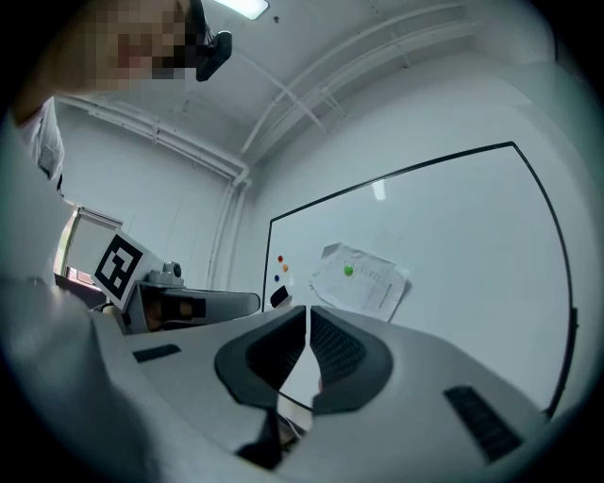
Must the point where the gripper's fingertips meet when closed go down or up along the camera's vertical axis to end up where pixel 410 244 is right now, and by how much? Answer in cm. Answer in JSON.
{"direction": "up", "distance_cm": 3.1}

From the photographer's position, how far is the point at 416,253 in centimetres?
33.2

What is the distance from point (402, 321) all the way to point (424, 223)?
27.9cm

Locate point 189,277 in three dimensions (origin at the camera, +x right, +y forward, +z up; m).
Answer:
(-1.322, 1.348, -0.469)

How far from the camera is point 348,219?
19.88 inches

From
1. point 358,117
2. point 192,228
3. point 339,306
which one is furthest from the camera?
point 192,228

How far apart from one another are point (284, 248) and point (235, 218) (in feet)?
5.086

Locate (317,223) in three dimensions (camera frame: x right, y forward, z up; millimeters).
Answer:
(58, 596, 60)

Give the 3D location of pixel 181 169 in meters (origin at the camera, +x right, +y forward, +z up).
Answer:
(-1.722, 1.523, 0.958)

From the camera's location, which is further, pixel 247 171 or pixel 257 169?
pixel 257 169

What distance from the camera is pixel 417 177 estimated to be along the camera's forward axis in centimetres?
37.6

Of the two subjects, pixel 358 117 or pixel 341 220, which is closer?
pixel 341 220

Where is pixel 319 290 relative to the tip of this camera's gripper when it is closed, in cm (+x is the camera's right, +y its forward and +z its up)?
(6.3, 38.6, -13.8)

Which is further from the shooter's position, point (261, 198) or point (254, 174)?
point (254, 174)

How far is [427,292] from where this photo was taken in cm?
28.4

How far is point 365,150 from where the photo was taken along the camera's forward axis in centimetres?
98.4

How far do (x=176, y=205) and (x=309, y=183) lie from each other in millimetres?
1655

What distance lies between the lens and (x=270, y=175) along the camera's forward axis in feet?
6.744

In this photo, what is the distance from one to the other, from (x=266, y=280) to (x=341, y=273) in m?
0.410

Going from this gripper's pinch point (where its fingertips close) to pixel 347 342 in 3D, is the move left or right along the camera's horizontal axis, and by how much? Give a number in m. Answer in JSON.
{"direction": "right", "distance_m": 0.030}

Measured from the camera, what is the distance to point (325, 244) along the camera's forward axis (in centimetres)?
53.9

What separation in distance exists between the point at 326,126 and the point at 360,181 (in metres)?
1.100

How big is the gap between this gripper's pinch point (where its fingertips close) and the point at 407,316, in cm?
36.9

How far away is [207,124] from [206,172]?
2.869 ft

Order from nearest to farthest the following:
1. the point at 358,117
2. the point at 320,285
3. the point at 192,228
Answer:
the point at 320,285 → the point at 358,117 → the point at 192,228

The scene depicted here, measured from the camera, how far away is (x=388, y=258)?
380 mm

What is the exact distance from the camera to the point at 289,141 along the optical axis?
6.745 feet
